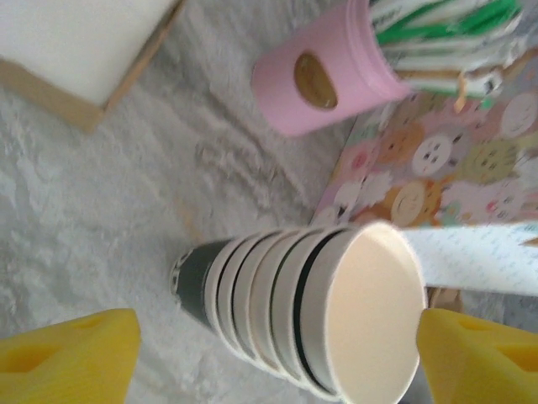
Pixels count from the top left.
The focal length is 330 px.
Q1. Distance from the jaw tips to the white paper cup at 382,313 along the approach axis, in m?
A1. 0.065 m ahead.

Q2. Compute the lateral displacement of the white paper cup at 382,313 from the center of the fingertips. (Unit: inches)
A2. Approximately 2.2 in to the right.

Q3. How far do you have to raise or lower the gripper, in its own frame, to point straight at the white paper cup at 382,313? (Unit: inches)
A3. Go 2.3 in down.

